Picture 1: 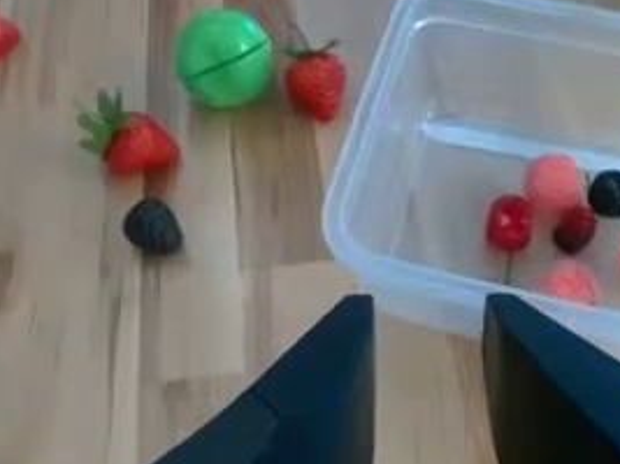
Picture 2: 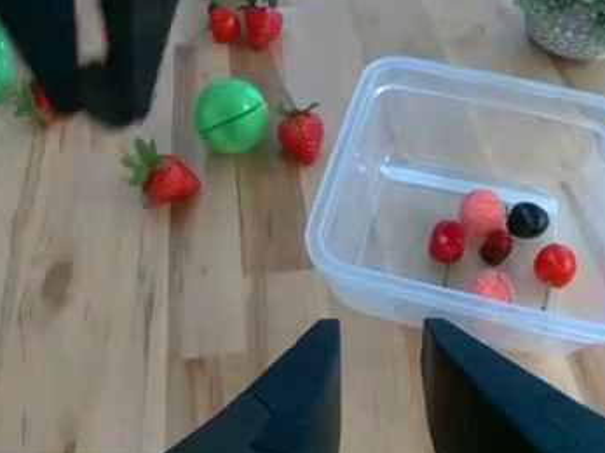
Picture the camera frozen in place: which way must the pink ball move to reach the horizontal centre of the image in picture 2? left
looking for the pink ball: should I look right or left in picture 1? right
